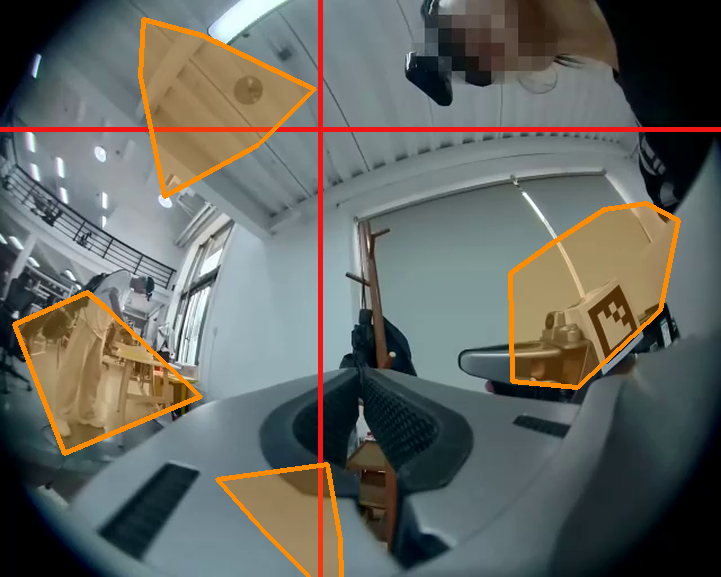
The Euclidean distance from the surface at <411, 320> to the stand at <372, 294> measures 0.8 m.
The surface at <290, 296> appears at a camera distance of 1.5 m.
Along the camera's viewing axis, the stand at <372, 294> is 0.5 m out.
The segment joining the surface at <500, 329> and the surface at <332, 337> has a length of 1.2 m.
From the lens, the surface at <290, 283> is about 1.5 m away.
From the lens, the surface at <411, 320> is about 1.2 m away.
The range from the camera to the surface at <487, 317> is 1.1 m.
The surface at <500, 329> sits 1.0 m from the camera.
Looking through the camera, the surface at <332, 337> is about 1.2 m away.
